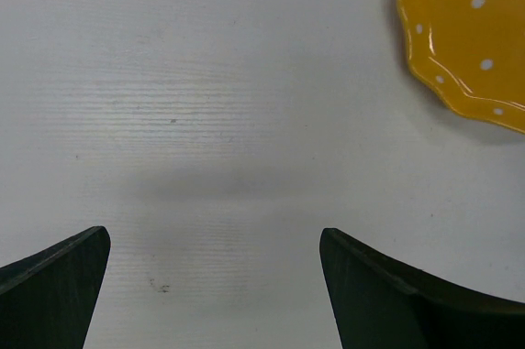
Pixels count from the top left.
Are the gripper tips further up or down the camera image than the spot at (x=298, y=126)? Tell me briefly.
The gripper tips are further down in the camera image.

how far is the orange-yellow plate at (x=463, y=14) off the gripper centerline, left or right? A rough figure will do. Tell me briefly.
Roughly 18 cm to the right for the orange-yellow plate.

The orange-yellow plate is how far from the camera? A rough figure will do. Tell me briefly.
About 26 cm.

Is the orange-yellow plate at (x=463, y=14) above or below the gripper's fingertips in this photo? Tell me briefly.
In the photo, the orange-yellow plate at (x=463, y=14) is above the gripper's fingertips.

